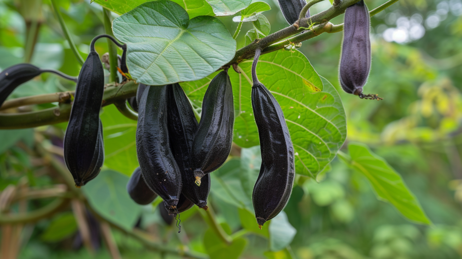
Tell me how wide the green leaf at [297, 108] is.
approximately 8.7 cm
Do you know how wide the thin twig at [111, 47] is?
approximately 0.6 cm
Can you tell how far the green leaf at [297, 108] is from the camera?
approximately 35.2 cm
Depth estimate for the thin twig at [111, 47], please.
approximately 34.5 cm
